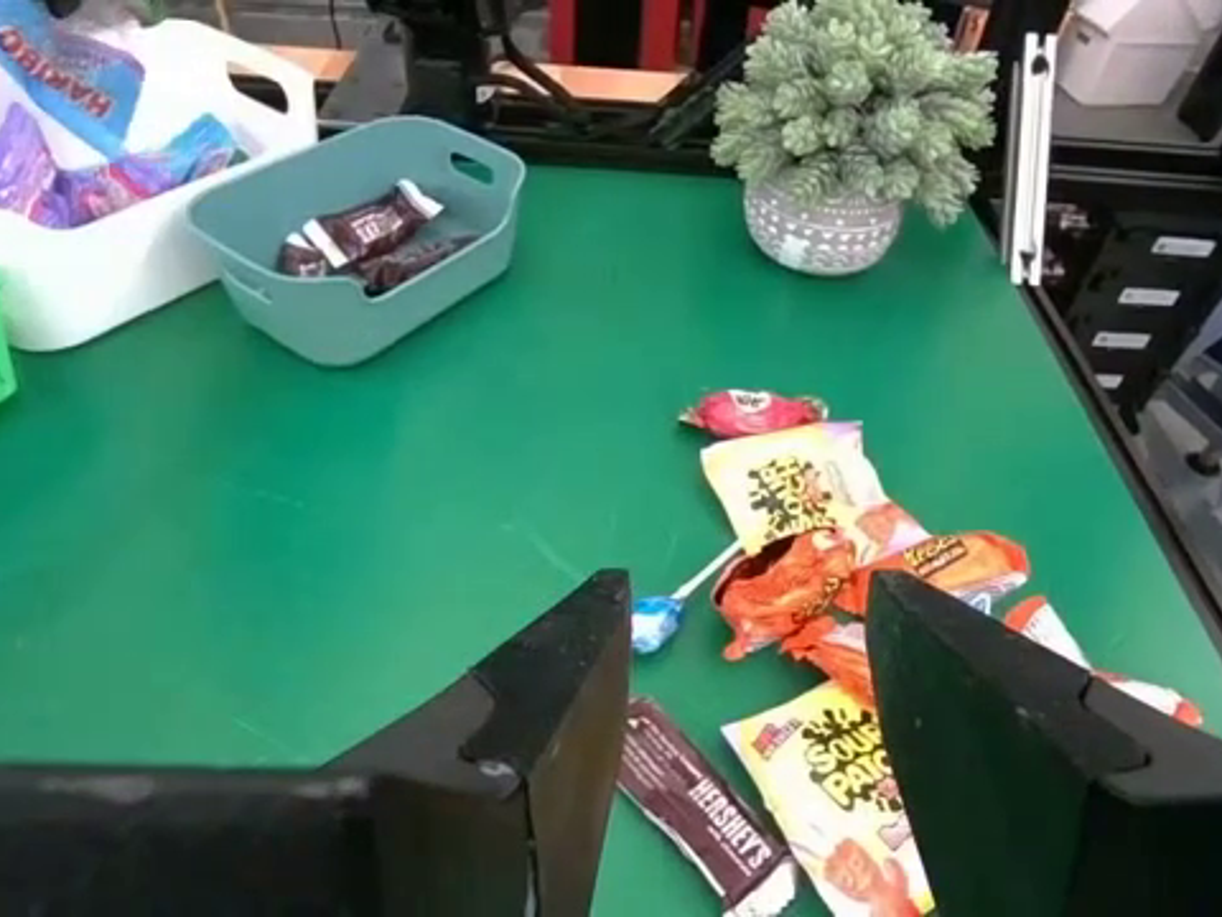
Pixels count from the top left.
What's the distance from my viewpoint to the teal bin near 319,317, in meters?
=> 0.372 meters
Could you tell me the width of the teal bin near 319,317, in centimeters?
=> 16.2 centimeters
